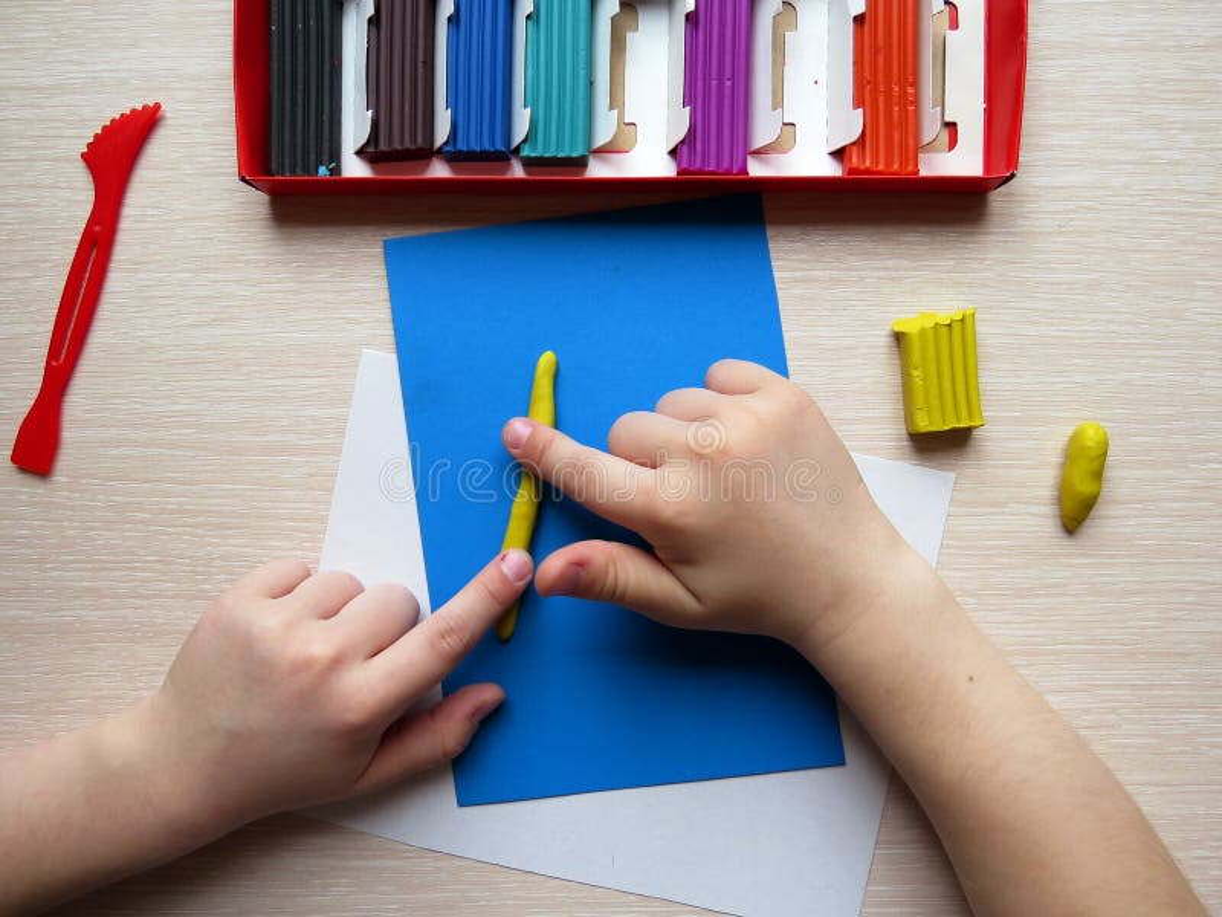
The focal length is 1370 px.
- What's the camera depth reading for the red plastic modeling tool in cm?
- About 47.8 cm
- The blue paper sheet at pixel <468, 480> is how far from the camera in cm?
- About 47.4 cm
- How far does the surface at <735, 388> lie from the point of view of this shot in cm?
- About 45.5 cm
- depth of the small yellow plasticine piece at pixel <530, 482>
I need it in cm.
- About 46.8 cm
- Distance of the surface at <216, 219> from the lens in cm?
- About 47.9 cm
